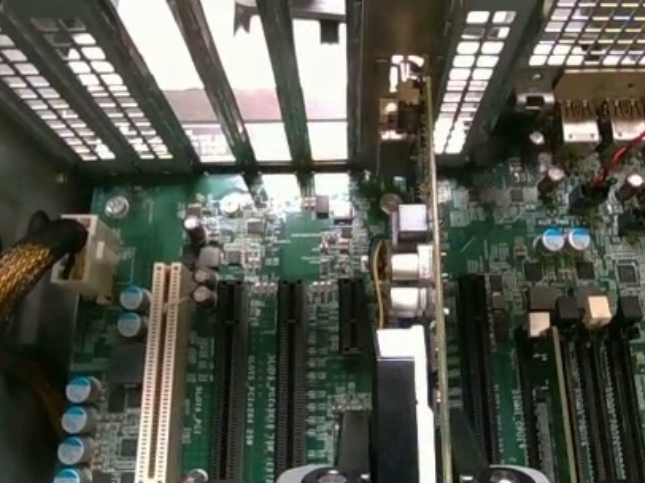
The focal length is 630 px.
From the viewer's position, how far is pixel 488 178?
0.754 ft

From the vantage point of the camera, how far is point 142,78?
0.565ft

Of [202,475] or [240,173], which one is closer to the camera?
[202,475]

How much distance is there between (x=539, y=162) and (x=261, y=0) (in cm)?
13.4

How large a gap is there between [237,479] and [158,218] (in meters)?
0.093

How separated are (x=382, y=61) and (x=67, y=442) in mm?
150

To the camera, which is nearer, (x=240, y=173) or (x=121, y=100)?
(x=121, y=100)

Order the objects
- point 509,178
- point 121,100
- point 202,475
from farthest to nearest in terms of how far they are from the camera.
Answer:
point 509,178 > point 202,475 > point 121,100

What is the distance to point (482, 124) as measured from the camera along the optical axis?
7.83 inches

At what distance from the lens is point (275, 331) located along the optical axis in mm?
217

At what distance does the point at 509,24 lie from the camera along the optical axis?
0.146 metres

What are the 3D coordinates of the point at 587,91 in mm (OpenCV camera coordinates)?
(93, -53, 212)

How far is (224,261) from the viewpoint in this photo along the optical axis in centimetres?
22.5

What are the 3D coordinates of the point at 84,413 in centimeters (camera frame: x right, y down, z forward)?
(-7.5, 5.4, 20.5)

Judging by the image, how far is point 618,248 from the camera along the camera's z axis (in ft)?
0.721

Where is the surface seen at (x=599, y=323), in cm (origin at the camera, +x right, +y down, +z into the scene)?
(8.9, 2.6, 19.7)

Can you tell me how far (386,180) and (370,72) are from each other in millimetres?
71

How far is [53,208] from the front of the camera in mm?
222

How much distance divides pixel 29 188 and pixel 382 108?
11.8 cm

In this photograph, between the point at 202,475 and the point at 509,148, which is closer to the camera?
the point at 202,475

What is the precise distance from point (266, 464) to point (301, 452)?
0.038 ft

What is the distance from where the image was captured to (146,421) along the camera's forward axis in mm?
199

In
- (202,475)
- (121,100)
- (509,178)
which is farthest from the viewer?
(509,178)
